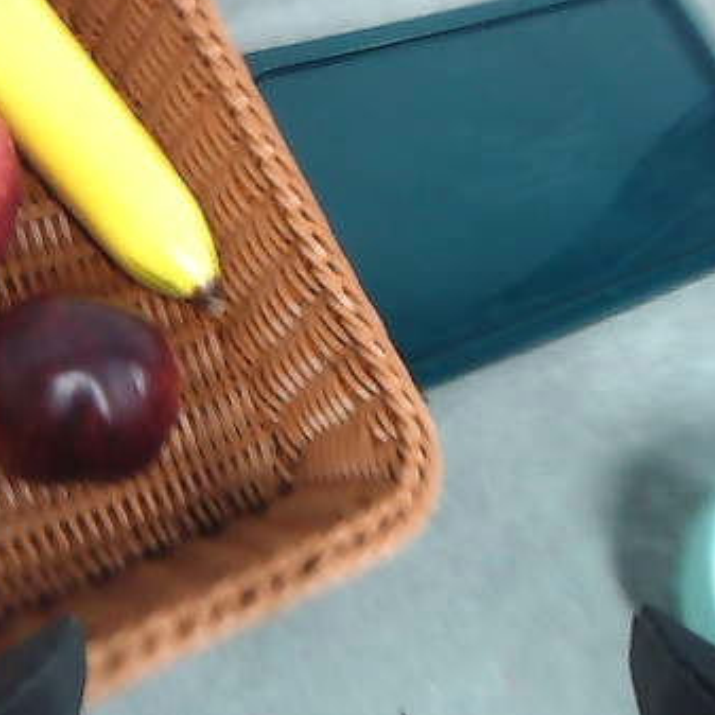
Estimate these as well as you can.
The plum would end up on which side, left or right, if the picture were turned through 180°?
=> right
Would an arrow drawn from the gripper pointing away from the plum aim to the left or right?
=> right
Which way should a virtual pan shift the view, right or left, so that the dark green tray near x=531, y=162 drifts toward the centre?
=> right
